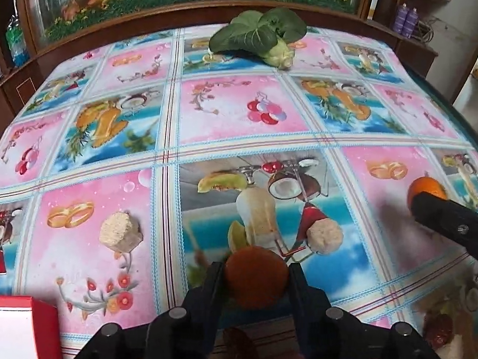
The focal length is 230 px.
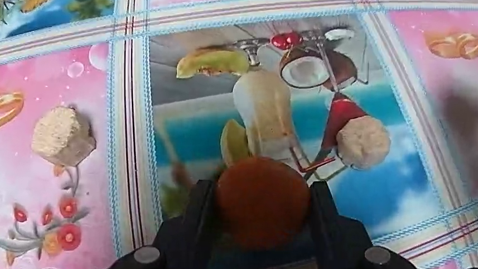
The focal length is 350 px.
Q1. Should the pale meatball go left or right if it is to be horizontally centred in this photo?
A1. left

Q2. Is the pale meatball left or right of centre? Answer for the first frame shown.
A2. right

